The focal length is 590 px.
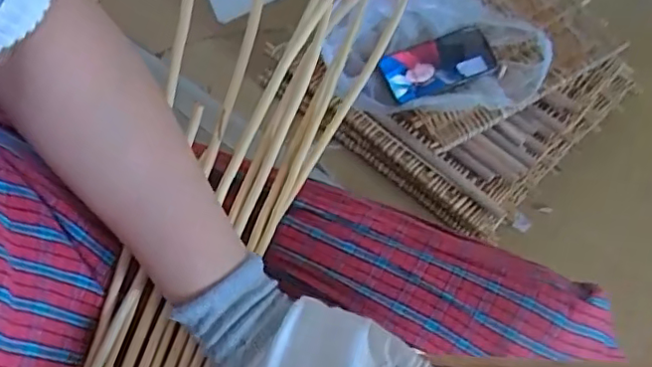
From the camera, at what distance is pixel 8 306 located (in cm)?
33.5

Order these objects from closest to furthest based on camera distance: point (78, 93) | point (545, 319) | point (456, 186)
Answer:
point (78, 93) < point (545, 319) < point (456, 186)

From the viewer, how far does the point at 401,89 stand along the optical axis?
0.780 meters

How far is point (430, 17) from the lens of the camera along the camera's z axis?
30.56 inches

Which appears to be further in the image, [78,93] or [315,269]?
[315,269]

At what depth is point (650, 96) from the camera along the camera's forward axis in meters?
0.889

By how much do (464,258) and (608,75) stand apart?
56.3 centimetres

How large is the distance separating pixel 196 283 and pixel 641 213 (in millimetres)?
715

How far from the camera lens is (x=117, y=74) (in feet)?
1.143

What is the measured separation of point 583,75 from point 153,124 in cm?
67.3

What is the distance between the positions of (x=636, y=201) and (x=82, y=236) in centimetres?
75.1

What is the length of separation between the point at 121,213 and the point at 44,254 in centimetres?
5.8

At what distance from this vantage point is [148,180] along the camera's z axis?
1.135ft

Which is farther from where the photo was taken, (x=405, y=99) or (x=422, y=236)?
(x=405, y=99)

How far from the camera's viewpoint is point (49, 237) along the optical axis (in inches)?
14.64

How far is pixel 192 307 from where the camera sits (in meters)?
0.350

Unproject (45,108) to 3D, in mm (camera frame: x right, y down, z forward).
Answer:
(-155, -41, 341)

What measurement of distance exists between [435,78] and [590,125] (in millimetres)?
254

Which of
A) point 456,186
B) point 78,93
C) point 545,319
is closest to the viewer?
point 78,93

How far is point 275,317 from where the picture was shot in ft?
1.177

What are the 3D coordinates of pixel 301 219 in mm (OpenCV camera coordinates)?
(-17, 27, 431)

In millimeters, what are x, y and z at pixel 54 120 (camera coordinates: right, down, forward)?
(-151, -35, 342)

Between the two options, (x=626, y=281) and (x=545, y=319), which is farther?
(x=626, y=281)
